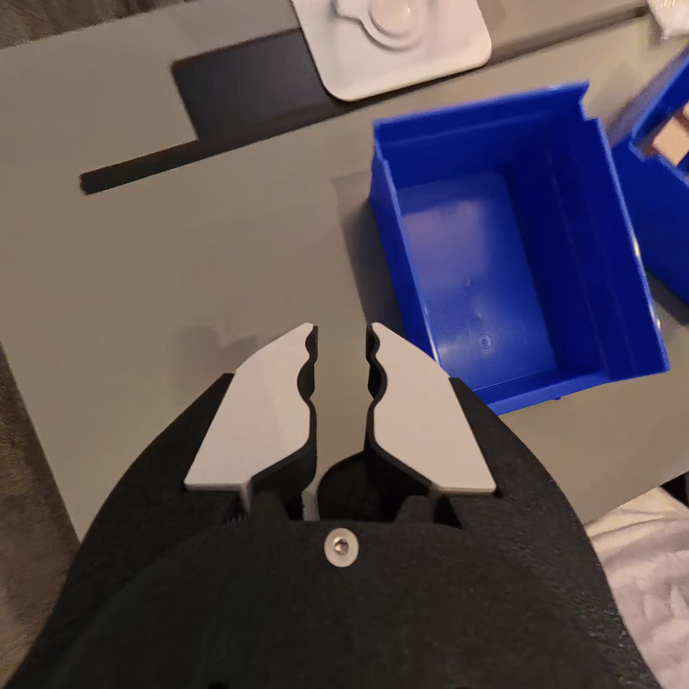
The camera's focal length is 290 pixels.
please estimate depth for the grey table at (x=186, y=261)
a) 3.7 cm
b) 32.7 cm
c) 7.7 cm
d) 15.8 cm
b
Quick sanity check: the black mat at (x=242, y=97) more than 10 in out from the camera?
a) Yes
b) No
a
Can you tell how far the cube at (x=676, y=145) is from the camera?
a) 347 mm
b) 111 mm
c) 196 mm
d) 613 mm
a
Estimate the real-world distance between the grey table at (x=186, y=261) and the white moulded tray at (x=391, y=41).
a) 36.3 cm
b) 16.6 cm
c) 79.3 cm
a
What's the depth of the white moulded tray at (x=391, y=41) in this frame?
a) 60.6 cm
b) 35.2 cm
b
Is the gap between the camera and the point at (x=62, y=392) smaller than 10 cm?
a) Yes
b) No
b
